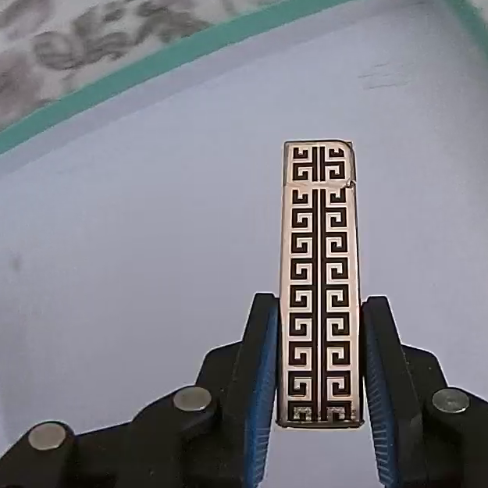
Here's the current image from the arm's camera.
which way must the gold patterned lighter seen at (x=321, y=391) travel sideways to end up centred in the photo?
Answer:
left
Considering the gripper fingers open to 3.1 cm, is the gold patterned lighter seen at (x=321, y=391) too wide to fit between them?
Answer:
no
